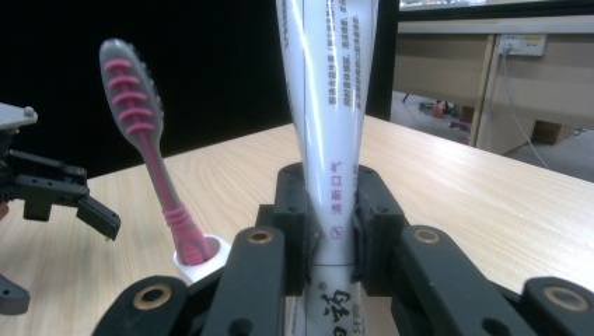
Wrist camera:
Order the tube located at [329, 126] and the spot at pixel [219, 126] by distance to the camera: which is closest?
The tube located at [329, 126].

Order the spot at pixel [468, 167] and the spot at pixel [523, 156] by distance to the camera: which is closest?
The spot at pixel [468, 167].

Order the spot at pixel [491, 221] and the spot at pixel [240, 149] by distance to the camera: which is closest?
The spot at pixel [491, 221].

